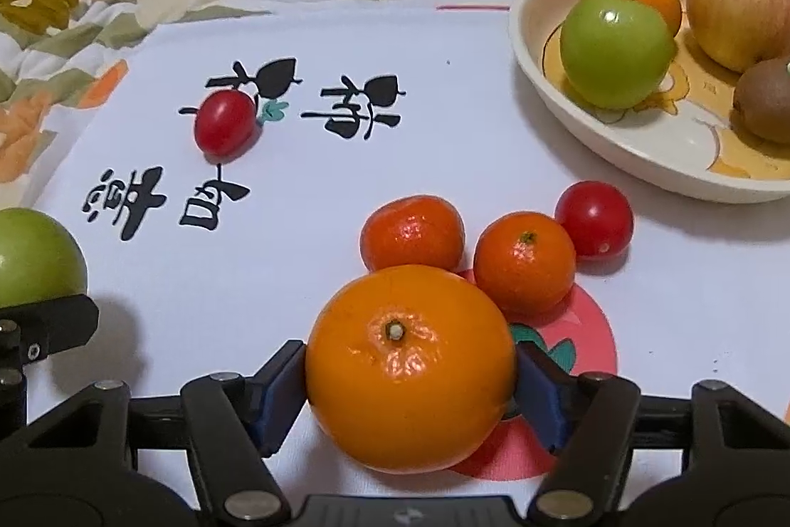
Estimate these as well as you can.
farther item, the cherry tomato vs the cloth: the cloth
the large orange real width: 5.1 cm
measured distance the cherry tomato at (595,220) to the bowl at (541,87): 6.5 cm
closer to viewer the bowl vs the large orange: the large orange
